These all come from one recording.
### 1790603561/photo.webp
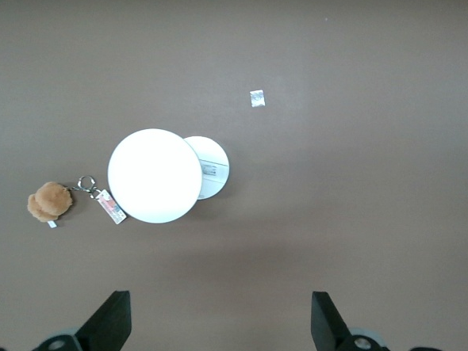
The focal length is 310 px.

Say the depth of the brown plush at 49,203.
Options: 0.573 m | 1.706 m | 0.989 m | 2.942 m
0.573 m
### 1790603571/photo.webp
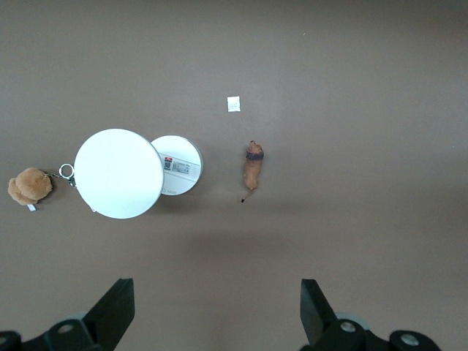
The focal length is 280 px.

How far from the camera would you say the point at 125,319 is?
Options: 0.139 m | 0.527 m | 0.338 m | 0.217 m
0.139 m
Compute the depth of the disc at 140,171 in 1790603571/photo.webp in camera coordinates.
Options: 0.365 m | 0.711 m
0.365 m
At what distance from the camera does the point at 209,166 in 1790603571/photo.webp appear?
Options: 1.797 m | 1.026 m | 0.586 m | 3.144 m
0.586 m
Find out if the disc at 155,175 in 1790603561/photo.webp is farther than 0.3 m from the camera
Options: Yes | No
Yes
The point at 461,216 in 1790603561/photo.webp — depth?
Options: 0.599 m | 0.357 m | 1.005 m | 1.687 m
0.599 m
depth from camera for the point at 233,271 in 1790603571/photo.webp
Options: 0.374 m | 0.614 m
0.614 m
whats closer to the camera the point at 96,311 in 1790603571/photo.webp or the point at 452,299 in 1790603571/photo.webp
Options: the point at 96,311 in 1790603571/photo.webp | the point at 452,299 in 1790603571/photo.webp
the point at 96,311 in 1790603571/photo.webp
